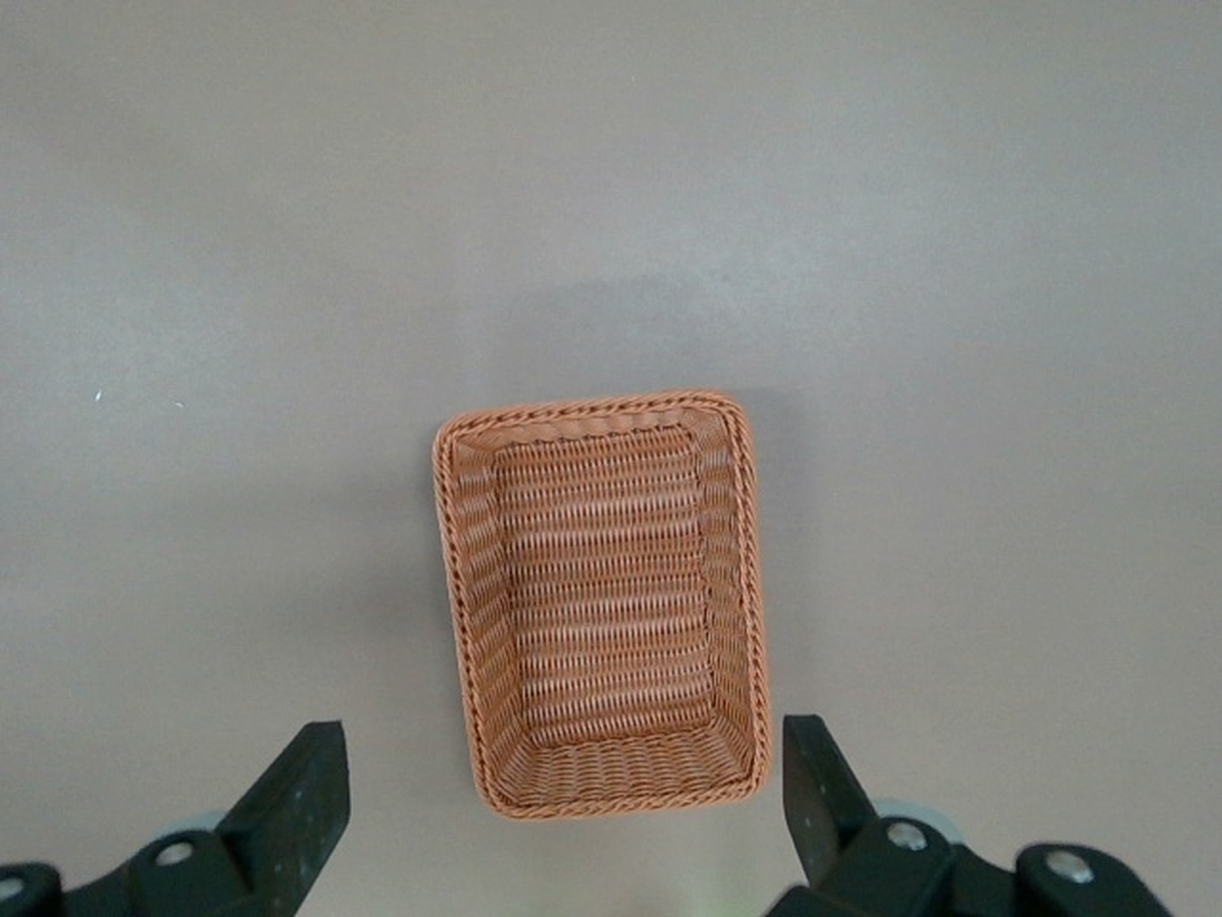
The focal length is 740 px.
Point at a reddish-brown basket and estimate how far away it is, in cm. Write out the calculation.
Pixel: (596, 516)
Endpoints: (587, 401), (625, 810)
Span in pixels = sqrt((625 - 587)^2 + (810 - 401)^2) = 411 px
Physical span: about 33.2 cm
Depth = focal length * physical span / span in pixels = 740 * 33.2 / 411 = 59.8 cm
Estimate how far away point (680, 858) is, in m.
0.670
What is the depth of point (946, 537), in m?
0.629
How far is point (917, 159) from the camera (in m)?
0.584
